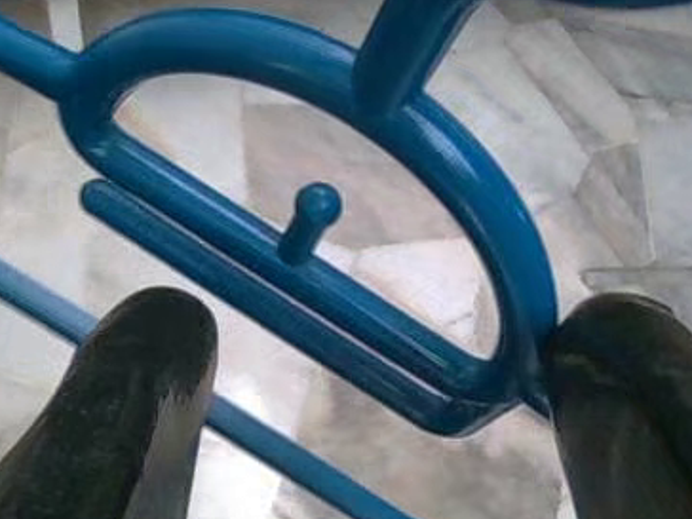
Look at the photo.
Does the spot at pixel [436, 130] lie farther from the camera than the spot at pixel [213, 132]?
no
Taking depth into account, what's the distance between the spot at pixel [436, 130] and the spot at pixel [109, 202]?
about 0.05 m
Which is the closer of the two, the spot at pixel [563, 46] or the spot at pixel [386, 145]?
the spot at pixel [386, 145]
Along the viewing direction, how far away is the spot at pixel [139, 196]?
about 0.11 m
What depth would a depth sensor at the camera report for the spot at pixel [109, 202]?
about 0.12 m
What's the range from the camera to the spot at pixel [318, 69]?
about 0.09 m
